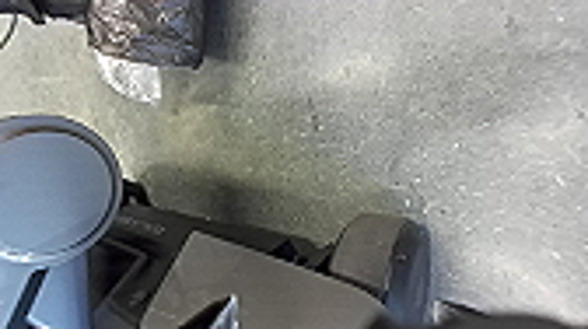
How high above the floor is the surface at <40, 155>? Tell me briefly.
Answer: The surface at <40, 155> is 26.4 centimeters above the floor.
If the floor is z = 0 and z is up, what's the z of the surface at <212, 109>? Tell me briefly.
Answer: Measured up from the floor, the surface at <212, 109> is at 0.0 centimeters.
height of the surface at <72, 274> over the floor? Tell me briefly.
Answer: The surface at <72, 274> is 26.2 centimeters above the floor.
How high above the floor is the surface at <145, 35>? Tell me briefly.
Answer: Relative to the floor, the height of the surface at <145, 35> is 10.5 centimeters.
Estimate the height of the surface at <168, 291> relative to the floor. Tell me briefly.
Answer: Measured up from the floor, the surface at <168, 291> is at 22.5 centimeters.
